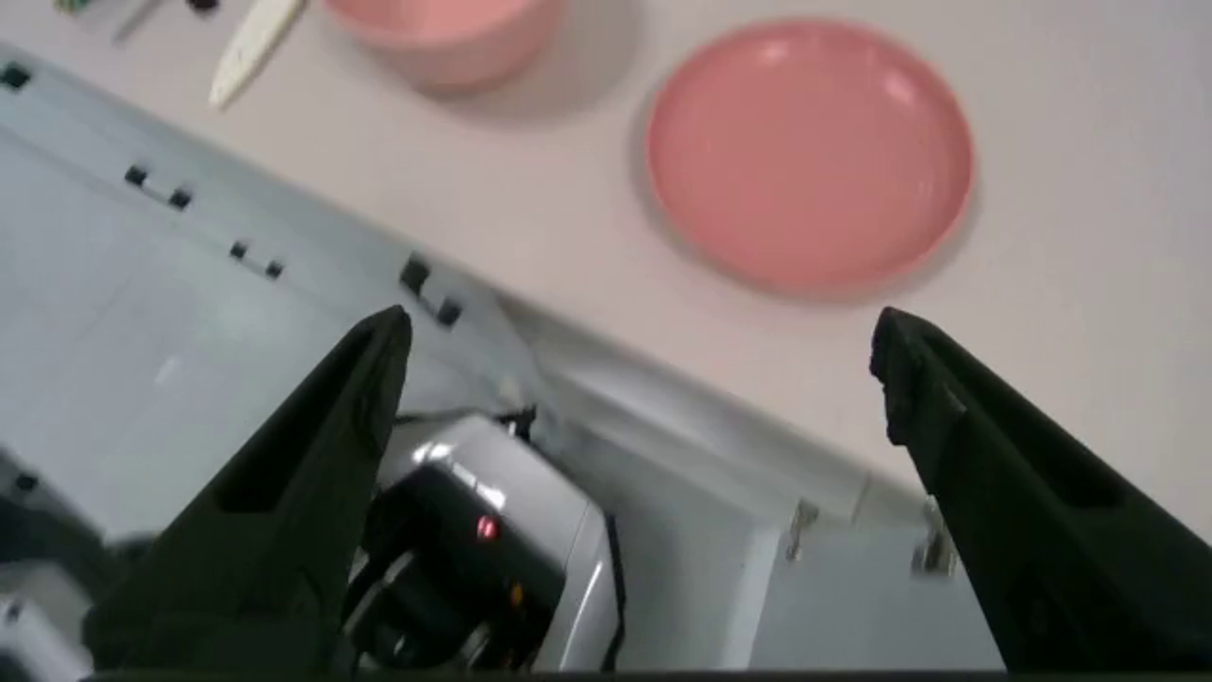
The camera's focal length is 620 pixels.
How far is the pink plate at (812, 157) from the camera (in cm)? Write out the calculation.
Actual size: about 16.7 cm
Endpoints: (648, 157), (972, 157)
Apparent size = 972 - 648 = 324 px
Depth = focal length * actual size / apparent size = 620 * 16.7 / 324 = 32.0 cm
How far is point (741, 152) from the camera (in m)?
0.349
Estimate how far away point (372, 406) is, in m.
0.101
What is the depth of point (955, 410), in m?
0.096
